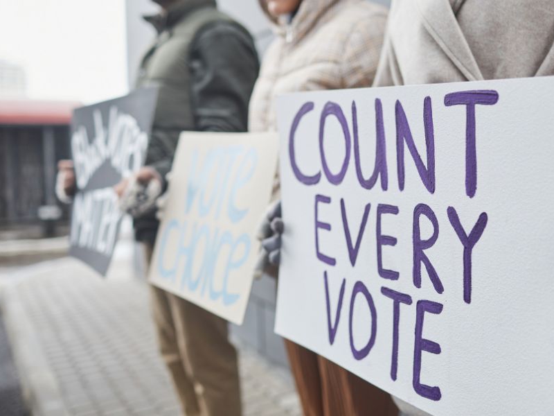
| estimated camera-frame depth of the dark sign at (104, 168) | 2.24 meters. |
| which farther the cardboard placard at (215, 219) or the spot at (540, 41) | The cardboard placard at (215, 219). |
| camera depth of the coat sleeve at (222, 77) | 2.10 meters. |
